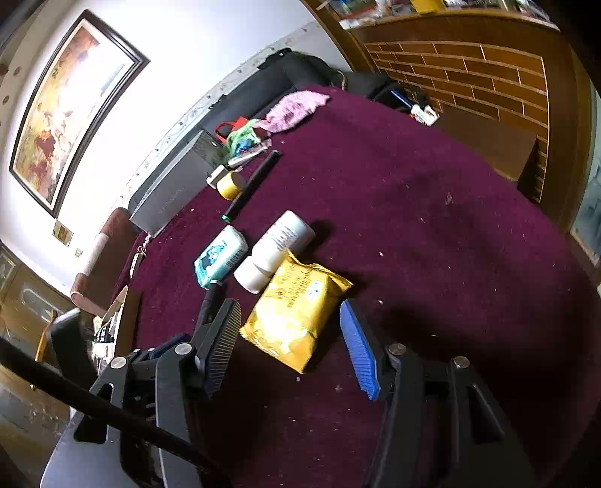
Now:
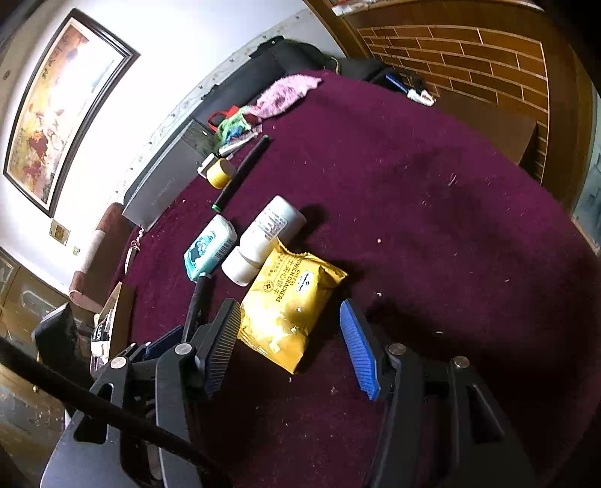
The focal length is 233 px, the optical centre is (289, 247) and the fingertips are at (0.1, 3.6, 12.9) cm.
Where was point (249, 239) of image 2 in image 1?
[261, 250]
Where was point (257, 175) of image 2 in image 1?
[266, 188]
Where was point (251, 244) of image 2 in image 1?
[263, 255]
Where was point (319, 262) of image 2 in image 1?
[327, 273]
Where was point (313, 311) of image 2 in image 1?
[321, 317]
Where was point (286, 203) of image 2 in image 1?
[297, 217]
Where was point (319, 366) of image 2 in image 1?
[325, 367]
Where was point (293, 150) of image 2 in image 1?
[302, 166]
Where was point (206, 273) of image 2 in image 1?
[217, 280]
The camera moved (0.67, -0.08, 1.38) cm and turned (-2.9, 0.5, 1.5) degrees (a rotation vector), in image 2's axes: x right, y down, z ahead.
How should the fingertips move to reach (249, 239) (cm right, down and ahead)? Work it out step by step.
In image 1: (261, 250)
Lens distortion: small
Without the rotation = (261, 250) rotated by (2.9, -0.5, -1.5) degrees = (259, 239)
Parallax in x = 259 - 249 = 10 px
Pixels from centre = 259 - 289 = -30 px
Depth = (focal length * move right - pixels from centre * move ahead) / parallax = (233 * 0.67 - (-30) * 1.38) / 10 = (156.11 - (-41.4)) / 10 = 197.51 / 10 = 19.8 cm
Right of the camera = (x - centre x) * depth / focal length = (249 - 289) * 19.8 / 233 = -3.4 cm
Down from the camera = (y - centre y) * depth / focal length = (239 - 247) * 19.8 / 233 = -0.7 cm
Offset = (right, down, depth) - fingertips = (-3.4, -0.7, 19.8) - (0.1, 3.6, 12.9) = (-3.5, -4.3, 6.9) cm
Between the fingers? no
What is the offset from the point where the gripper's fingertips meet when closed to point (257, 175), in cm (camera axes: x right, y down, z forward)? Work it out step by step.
In image 1: (266, 188)
Lens distortion: small
Without the rotation = (266, 188) rotated by (2.9, -0.5, -1.5) degrees = (262, 176)
Parallax in x = 262 - 257 = 5 px, too small to triangulate
Estimated depth ≈ 30.5 cm
Right of the camera ≈ -4.4 cm
Down from the camera ≈ -9.9 cm
Offset = (right, down, depth) - fingertips = (-4.4, -9.9, 30.5) - (0.1, 3.6, 12.9) = (-4.5, -13.5, 17.6) cm
Between the fingers? no
